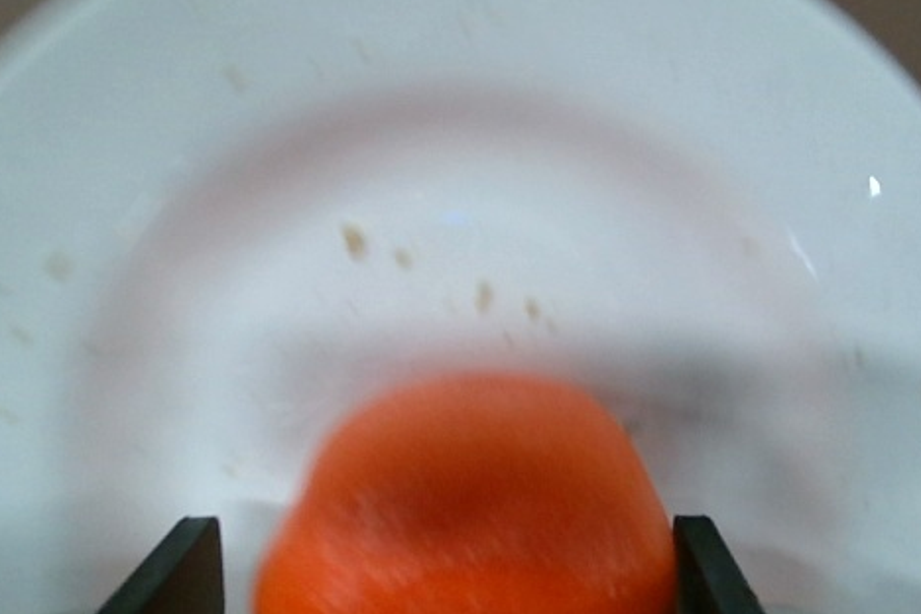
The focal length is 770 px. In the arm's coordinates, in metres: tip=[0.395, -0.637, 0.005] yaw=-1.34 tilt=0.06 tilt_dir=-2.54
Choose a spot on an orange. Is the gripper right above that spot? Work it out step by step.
Orange: pixel (461, 522)
Where the gripper would land: (448, 532)
Error right in the picture ~ 0.005 m
Error up in the picture ~ 0.025 m
Picture right, in the arm's axes = (cos(yaw), sin(yaw)) = (cos(-1.34), sin(-1.34)) = (0.229, -0.973)
Picture up, in the arm's axes = (-sin(yaw), cos(yaw)) = (0.973, 0.229)
Move = error right * picture right + error up * picture up = 0.005 * (0.229, -0.973) + 0.025 * (0.973, 0.229) = (0.025, 0.001) m
New position = tip + move = (0.395, -0.637) + (0.025, 0.001) = (0.420, -0.636) m
Length of the move = sqrt(0.025**2 + 0.001**2) = 0.025 m
Lined up (within 0.02 m)? 0.025 >= 0.02, so no
